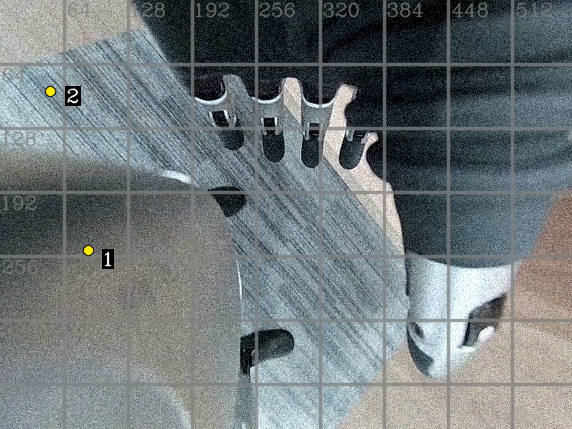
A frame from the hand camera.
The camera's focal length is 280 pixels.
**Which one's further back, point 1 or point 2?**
Point 2

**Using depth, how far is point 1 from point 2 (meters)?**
0.665 m

